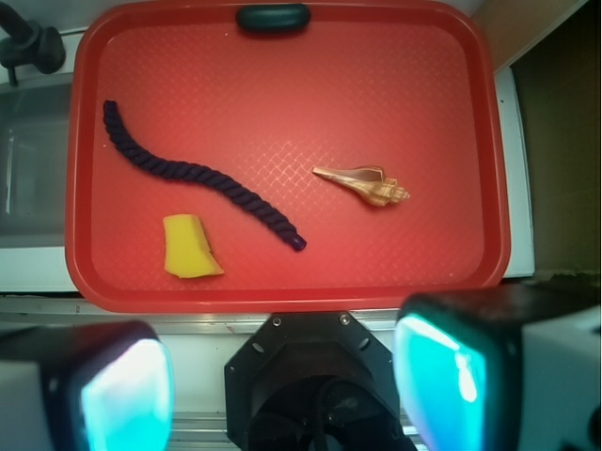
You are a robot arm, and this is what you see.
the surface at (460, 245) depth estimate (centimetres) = 29.0
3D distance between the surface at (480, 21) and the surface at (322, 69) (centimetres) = 17.4
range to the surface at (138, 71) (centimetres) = 29.3
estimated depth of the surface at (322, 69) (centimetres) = 29.7
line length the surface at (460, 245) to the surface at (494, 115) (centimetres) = 13.1
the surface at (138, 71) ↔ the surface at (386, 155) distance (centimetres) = 25.4
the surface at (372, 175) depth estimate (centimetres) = 28.0
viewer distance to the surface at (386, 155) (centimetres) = 29.4
